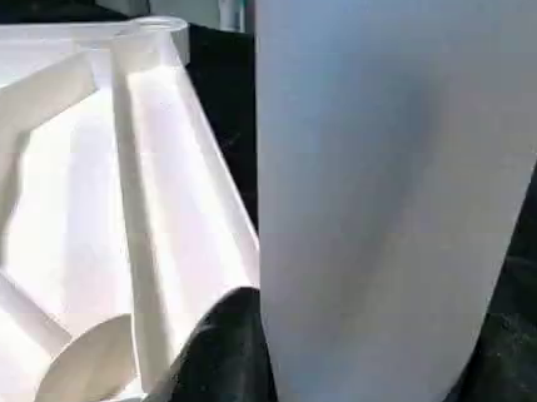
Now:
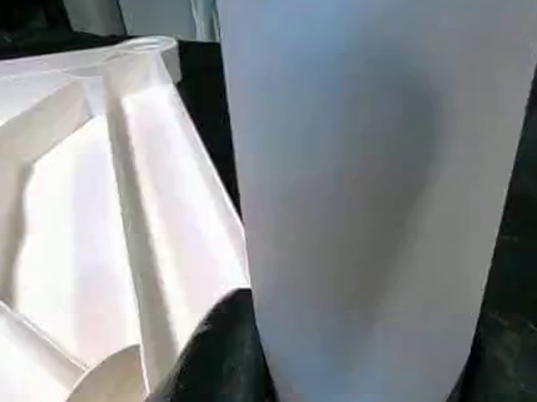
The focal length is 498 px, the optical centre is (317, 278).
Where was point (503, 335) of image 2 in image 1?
on the gripper
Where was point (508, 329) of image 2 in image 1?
on the gripper
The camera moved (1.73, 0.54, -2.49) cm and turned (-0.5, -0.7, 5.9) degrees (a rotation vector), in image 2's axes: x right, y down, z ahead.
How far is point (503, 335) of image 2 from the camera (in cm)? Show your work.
Same point in image 1: it moves with the camera, so can't triangulate
Depth ≈ 7.3 cm
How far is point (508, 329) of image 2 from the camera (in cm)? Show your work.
Same point in image 1: it moves with the camera, so can't triangulate
Depth ≈ 7.4 cm
